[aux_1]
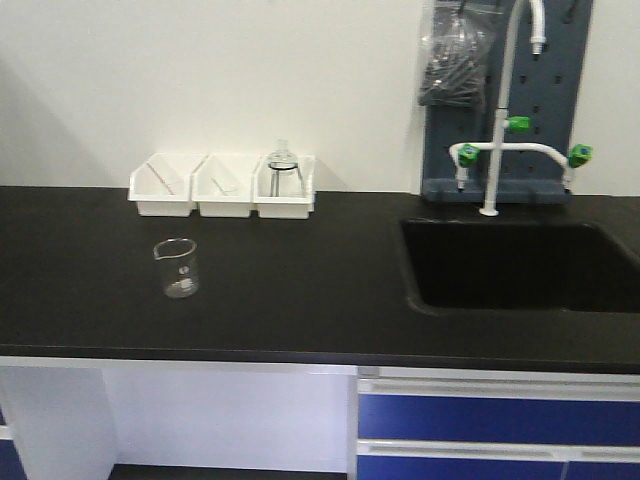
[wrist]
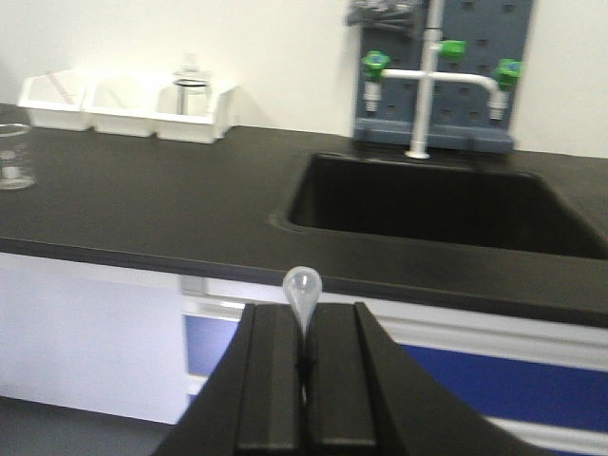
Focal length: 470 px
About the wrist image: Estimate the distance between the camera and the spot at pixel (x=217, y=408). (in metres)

about 0.081m

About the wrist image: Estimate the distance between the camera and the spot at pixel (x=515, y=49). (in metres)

about 1.144m

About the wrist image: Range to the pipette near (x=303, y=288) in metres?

about 0.128m

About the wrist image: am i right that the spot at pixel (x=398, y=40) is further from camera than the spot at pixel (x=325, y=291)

yes

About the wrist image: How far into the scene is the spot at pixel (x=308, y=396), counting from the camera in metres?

about 0.090m

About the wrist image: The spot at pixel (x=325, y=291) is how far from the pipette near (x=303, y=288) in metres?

about 0.497m

